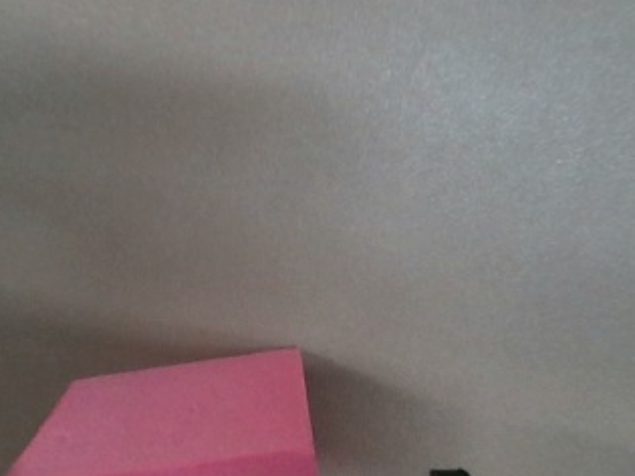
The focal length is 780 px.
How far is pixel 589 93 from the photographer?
0.640 ft

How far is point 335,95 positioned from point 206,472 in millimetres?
96

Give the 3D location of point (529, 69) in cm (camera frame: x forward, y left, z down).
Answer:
(19.3, -5.1, -4.1)

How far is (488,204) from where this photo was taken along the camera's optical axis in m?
0.198

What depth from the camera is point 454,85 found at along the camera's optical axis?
0.631ft

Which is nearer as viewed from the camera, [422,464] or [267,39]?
[267,39]

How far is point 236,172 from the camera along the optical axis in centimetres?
19.2

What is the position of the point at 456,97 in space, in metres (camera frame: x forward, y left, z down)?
(0.193, -0.034, -0.034)

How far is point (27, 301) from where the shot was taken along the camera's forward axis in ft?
0.634

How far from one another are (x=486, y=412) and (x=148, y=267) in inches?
3.72

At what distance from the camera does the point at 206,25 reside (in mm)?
185

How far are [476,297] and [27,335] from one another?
114 millimetres

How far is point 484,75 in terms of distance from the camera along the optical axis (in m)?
0.193

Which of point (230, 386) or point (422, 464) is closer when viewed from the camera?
point (230, 386)

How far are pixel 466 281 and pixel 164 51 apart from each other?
0.094 metres

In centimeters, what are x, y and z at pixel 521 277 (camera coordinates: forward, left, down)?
(20.2, -5.1, 1.0)

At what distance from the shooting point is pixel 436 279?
20.0cm

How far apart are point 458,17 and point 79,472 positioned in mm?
133

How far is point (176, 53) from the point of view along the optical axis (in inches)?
7.31

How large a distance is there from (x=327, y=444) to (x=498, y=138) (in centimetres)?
8.9
